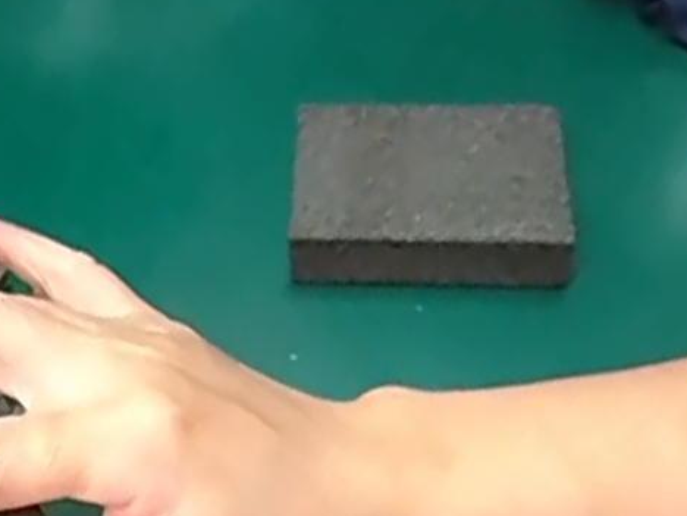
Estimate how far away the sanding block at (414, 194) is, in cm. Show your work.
Edges: (291, 194), (570, 194)
Real size ≈ 10.6 cm
Size in pixels = 570 - 291 = 279 px
Focal length ≈ 1150 px
Distance = focal length · real size / size in pixels = 1150 · 10.6 / 279 = 43.7 cm
